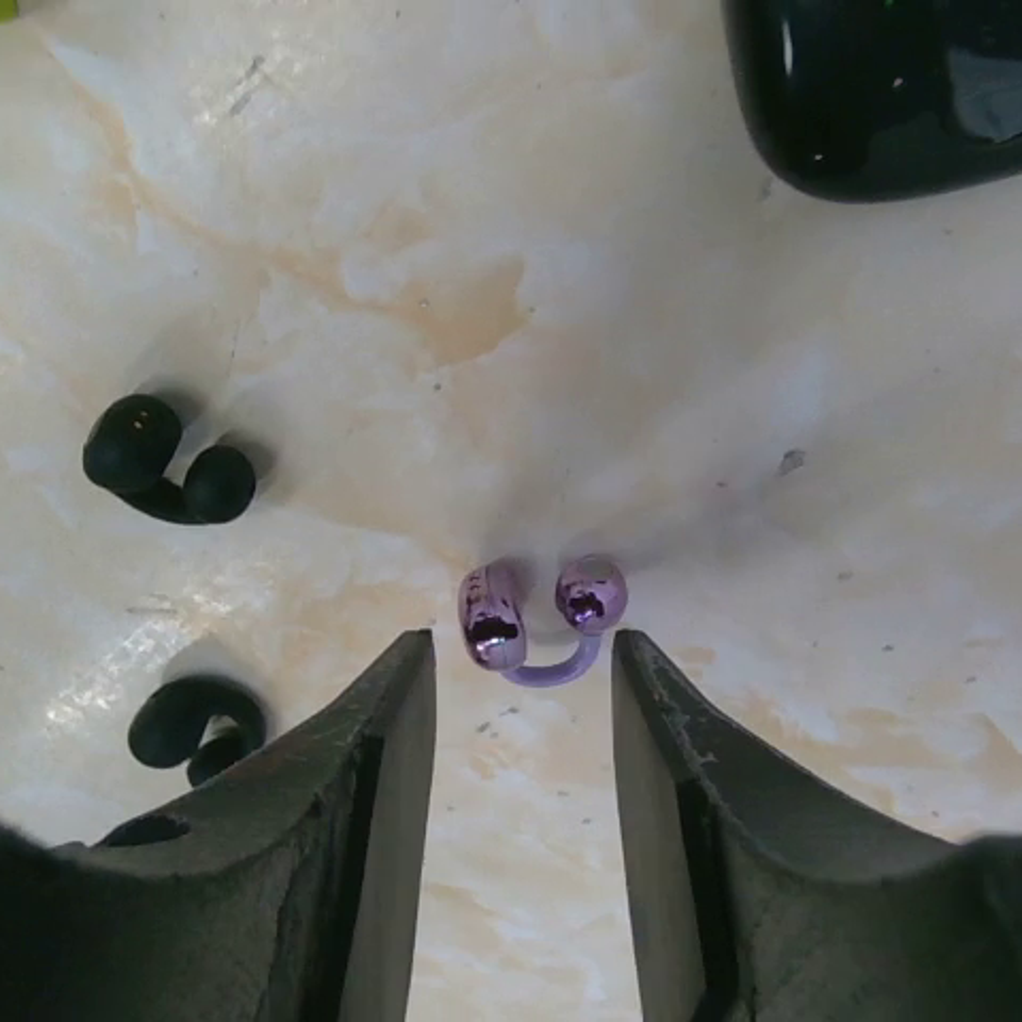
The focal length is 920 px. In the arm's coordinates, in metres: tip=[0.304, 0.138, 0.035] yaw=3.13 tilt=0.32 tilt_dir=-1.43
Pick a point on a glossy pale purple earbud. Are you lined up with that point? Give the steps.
Glossy pale purple earbud: pixel (590, 586)
Where the gripper would land: (531, 580)
Error right in the picture ≈ 0.010 m
Error up in the picture ≈ 0.001 m
Picture right, in the arm's axes = (cos(yaw), sin(yaw)) = (cos(3.13), sin(3.13)) = (-1.000, 0.012)
Picture up, in the arm's axes = (-sin(yaw), cos(yaw)) = (-0.012, -1.000)
Move = error right × picture right + error up × picture up = 0.010 × (-1.000, 0.012) + 0.001 × (-0.012, -1.000) = (-0.010, -0.001) m
Goal = tip + move = (0.304, 0.138) + (-0.010, -0.001) = (0.294, 0.137) m
Length of the move = √((-0.010)² + (-0.001)²) = 0.010 m
Lined up (within 0.02 m)? 0.010 < 0.02, so yes
